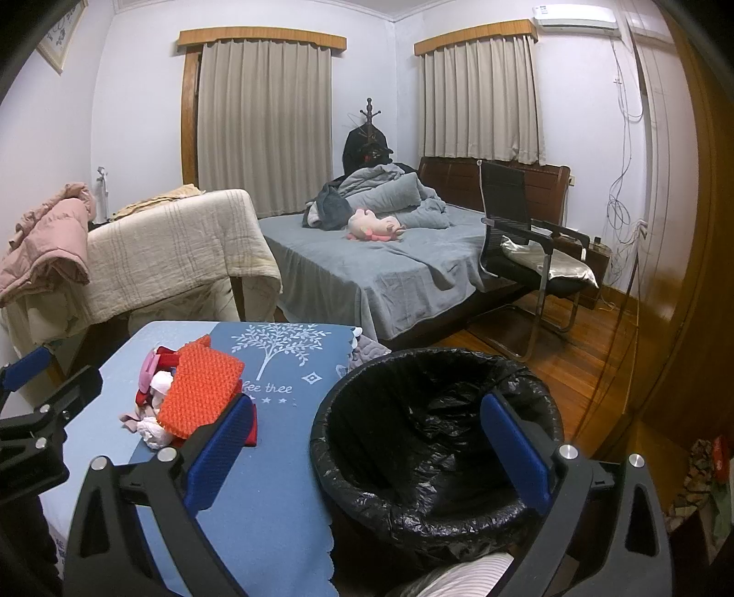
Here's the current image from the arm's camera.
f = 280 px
Operator: How much is the distance from the surface at x=184, y=316 to the surface at x=166, y=159? (Unit: feet) Number only.
Robot: 5
Operator: Which is the closer of the two, the surface at x=184, y=316 or the surface at x=555, y=281?
Robot: surface at x=555, y=281
Operator: Under 2ft from the camera, the surface at x=508, y=277? Reply YES or NO.
Robot: NO.
Operator: farther from camera: the surface at x=166, y=159 or the surface at x=317, y=367?
Robot: surface at x=166, y=159
Operator: how far away is the surface at x=226, y=299 from the camera in this shot
(Unit: feet) Number only.
Robot: 6
